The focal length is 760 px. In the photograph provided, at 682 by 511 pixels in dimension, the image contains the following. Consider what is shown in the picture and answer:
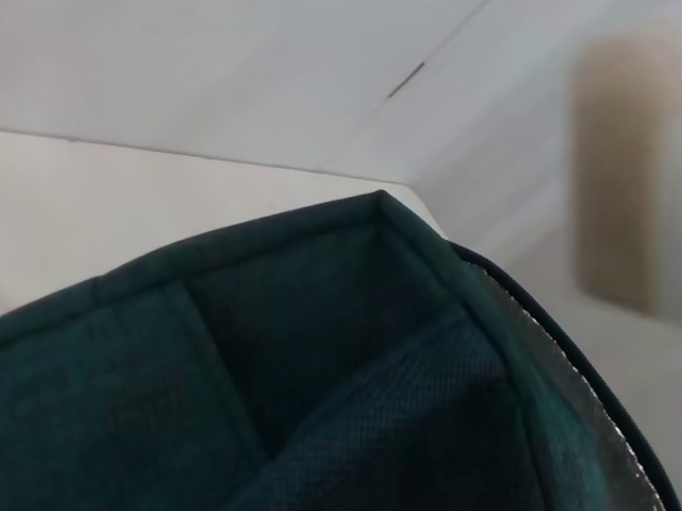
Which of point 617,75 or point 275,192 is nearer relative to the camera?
point 275,192

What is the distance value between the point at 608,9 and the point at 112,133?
1.691 feet

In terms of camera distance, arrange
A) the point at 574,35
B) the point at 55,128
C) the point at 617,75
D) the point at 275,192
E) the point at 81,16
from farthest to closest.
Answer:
the point at 617,75 > the point at 574,35 > the point at 275,192 > the point at 55,128 > the point at 81,16

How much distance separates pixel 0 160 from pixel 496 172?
2.370 feet

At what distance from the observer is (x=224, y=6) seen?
0.448 meters

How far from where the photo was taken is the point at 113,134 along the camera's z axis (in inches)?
19.68

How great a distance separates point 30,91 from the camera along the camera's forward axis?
0.423 metres

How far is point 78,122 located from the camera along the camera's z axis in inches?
18.46

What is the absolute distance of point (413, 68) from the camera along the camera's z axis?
25.16 inches

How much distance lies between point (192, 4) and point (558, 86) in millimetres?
551

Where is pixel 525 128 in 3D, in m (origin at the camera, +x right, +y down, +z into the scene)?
(0.225, -0.155, 0.937)

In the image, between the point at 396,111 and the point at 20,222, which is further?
the point at 396,111

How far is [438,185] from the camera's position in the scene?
944 mm

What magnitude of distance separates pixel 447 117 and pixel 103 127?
0.389 meters

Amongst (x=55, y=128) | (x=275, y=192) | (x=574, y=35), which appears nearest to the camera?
(x=55, y=128)

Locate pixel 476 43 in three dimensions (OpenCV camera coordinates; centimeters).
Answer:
(11.7, -18.3, 66.3)

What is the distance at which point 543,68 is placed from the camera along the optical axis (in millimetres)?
801

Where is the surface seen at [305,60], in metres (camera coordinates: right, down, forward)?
(-0.025, -0.138, 0.542)

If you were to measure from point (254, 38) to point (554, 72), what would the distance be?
1.473 feet

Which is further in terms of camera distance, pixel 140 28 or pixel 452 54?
pixel 452 54

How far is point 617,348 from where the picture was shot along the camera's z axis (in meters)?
1.364

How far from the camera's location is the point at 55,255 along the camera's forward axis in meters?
0.418

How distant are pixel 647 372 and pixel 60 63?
3.922 ft
